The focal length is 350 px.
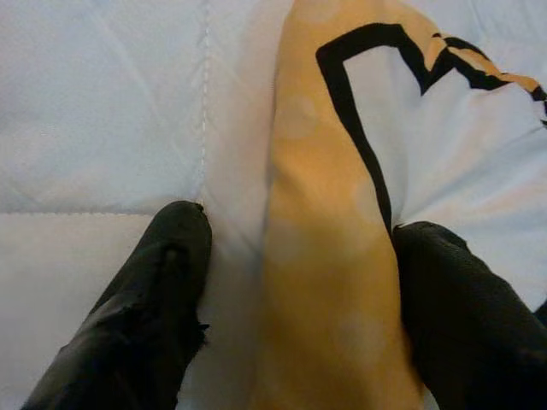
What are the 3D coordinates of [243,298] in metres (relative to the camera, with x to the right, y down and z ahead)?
(-0.009, 0.027, 0.096)

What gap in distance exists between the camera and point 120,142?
9.5cm

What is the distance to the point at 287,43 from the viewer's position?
0.311 feet

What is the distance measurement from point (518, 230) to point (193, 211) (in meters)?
0.101

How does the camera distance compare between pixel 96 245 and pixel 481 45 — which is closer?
pixel 96 245

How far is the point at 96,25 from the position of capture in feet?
0.308

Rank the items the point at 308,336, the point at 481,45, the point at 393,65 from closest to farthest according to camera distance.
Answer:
the point at 308,336, the point at 393,65, the point at 481,45

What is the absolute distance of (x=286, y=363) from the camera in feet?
0.252

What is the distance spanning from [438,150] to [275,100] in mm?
52

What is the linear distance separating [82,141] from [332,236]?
0.231 feet

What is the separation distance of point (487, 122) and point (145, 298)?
11.2 centimetres

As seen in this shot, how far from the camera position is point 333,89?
0.296 ft

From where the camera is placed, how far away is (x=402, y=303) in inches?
3.25

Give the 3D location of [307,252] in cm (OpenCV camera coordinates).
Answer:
(0.7, 1.1, 7.8)

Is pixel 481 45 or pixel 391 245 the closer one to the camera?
pixel 391 245

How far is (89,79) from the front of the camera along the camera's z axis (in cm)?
9.4

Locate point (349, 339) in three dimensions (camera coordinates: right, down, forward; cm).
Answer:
(1.6, 2.9, 7.4)

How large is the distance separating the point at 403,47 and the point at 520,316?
0.076 meters

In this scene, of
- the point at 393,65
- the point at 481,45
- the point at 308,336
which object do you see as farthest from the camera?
the point at 481,45

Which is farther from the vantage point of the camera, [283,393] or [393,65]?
[393,65]

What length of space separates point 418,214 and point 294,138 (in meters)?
0.048

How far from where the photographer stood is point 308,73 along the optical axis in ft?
0.295

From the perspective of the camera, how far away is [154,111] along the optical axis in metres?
0.098
